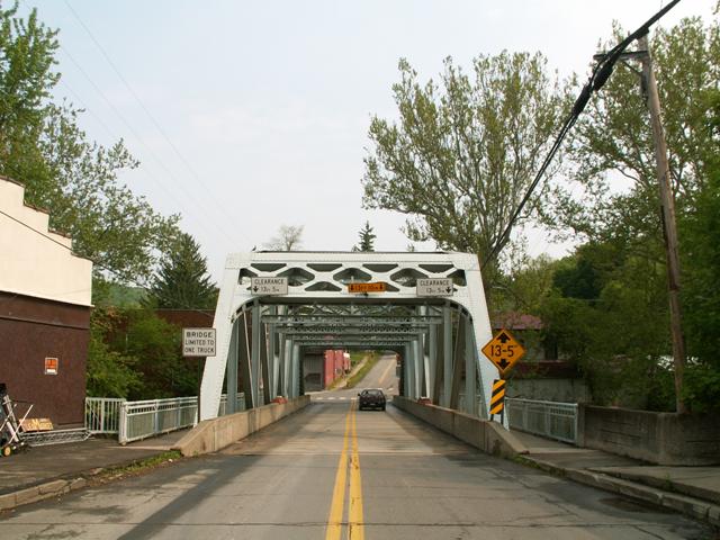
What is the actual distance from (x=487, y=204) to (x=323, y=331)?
15565 millimetres

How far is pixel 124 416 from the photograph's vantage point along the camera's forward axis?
18062mm

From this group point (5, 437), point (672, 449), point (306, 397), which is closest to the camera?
point (672, 449)

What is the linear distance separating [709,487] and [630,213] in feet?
66.1

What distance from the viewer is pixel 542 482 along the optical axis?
40.9ft

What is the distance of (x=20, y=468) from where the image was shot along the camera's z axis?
12.5 metres

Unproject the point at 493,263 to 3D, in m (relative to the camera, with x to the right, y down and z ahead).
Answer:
(6.52, -0.30, 37.38)

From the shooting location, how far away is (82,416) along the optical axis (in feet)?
64.4

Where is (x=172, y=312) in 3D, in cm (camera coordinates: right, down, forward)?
(-931, 210, 3797)

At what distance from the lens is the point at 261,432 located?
2844cm

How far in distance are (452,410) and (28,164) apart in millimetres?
17086

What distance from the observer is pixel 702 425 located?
1273cm

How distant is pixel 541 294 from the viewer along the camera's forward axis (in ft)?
127

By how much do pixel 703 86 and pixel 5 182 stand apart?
75.7 ft

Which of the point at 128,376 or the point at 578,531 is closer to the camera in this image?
the point at 578,531

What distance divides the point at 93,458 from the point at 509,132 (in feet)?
83.9

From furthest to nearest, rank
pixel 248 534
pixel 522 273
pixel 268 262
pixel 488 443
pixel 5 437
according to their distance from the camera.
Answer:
1. pixel 522 273
2. pixel 268 262
3. pixel 488 443
4. pixel 5 437
5. pixel 248 534

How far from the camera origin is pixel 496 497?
10.5 meters

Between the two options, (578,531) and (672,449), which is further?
(672,449)

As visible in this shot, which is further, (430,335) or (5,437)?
(430,335)

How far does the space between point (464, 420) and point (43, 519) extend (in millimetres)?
16193

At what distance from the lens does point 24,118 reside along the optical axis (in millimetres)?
25609

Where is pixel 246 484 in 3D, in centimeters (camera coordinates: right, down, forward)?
(-178, 337, 1202)
